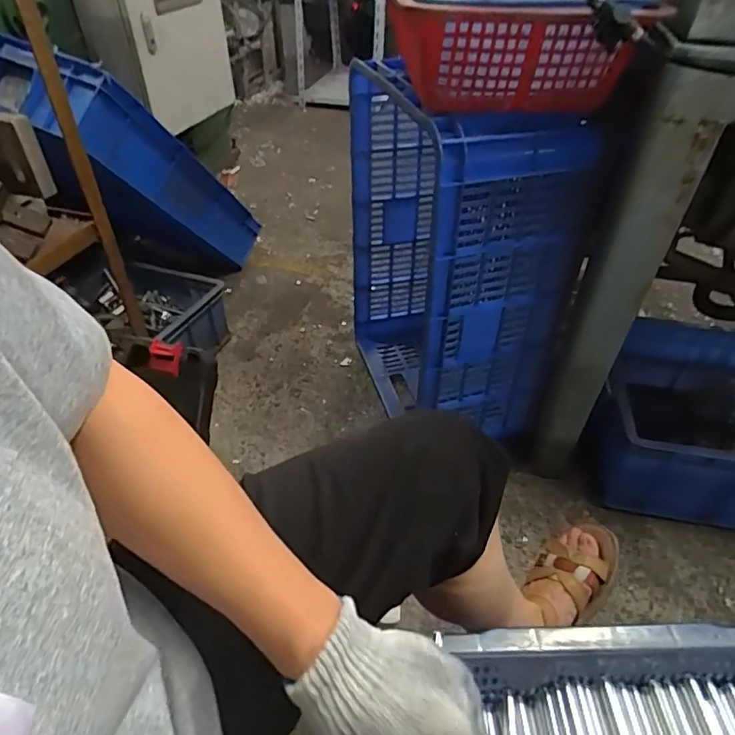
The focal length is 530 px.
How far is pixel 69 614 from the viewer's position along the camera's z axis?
18.7 centimetres

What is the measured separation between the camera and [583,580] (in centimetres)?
69.1

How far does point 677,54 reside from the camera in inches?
20.77

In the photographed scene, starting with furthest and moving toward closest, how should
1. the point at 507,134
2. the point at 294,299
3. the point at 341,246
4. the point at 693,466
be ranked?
the point at 341,246 → the point at 294,299 → the point at 693,466 → the point at 507,134

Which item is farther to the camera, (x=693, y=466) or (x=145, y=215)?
(x=145, y=215)

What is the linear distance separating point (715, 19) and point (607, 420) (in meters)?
0.593

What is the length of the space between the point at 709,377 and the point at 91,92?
4.305ft

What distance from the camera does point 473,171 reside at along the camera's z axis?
2.057 feet

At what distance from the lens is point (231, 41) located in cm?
181.2

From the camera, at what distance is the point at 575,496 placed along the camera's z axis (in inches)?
36.70

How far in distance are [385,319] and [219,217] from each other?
0.515 metres

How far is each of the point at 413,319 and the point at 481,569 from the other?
83.2 centimetres

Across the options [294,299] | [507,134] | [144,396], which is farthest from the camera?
[294,299]

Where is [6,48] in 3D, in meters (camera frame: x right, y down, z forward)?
(-0.694, -0.613, 1.016)

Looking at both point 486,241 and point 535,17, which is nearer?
point 535,17

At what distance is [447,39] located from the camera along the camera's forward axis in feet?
1.818

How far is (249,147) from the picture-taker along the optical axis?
2.381 m

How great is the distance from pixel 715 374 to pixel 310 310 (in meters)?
0.944

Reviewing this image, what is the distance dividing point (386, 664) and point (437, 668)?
0.033 metres

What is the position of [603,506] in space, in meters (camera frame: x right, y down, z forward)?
(0.414, 0.244, 0.927)

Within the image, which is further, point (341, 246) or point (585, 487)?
point (341, 246)

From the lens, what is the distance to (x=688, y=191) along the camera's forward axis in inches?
23.33

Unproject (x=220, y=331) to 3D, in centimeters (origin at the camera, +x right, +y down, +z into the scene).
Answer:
(-35.3, -8.7, 126.8)
